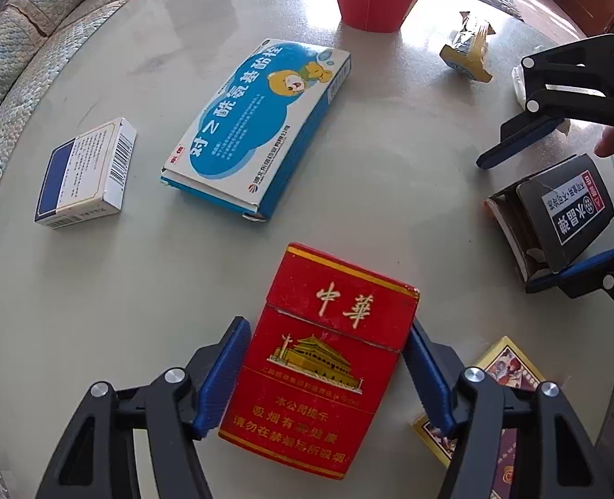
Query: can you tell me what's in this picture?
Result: a black gripper is around a red cigarette pack on a shiny table, with several small boxes, a gold wrapper and another black gripper holding a dark box nearby.
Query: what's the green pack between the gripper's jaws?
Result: the pack there is red, not green
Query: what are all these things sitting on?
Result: a pale, glossy tabletop
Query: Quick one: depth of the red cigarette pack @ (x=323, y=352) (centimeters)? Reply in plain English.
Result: About 9.8 cm from the camera.
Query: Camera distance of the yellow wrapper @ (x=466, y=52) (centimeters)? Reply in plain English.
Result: Its depth is about 13.2 cm.
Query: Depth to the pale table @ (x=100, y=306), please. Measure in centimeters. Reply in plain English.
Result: Depth: 13.2 cm.
